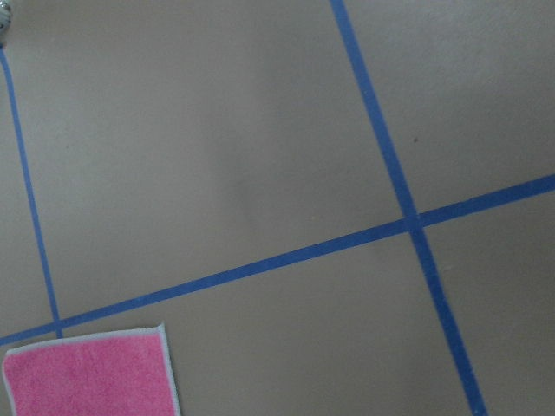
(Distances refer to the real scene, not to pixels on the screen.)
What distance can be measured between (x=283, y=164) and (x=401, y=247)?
11.6cm

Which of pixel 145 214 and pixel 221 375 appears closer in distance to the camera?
pixel 221 375

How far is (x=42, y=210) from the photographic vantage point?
0.459m

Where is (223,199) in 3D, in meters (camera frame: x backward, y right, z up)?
(-0.359, -0.049, 0.006)

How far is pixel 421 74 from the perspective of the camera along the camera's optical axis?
0.956ft

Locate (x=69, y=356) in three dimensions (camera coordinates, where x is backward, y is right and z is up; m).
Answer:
(-0.430, -0.224, -0.162)

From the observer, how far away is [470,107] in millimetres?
277

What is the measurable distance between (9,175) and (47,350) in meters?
0.215

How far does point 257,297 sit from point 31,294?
0.295m

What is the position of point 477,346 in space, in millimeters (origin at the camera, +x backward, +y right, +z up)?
(-272, 136, -95)

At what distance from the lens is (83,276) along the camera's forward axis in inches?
16.84

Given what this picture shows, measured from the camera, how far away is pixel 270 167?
1.118ft

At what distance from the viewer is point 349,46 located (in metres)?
0.316

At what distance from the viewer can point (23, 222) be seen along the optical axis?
18.60 inches

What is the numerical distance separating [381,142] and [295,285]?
0.435 ft

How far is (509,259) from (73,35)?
482 millimetres

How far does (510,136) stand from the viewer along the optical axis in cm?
26.7

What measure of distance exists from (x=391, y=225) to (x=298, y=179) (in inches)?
3.26

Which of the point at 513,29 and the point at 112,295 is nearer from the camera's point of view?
the point at 513,29

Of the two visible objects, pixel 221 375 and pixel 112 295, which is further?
pixel 112 295

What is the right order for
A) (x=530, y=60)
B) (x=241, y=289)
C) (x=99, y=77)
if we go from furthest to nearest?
(x=99, y=77) → (x=241, y=289) → (x=530, y=60)

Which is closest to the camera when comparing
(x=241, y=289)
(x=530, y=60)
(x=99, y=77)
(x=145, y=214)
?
(x=530, y=60)

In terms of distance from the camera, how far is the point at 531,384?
0.258m
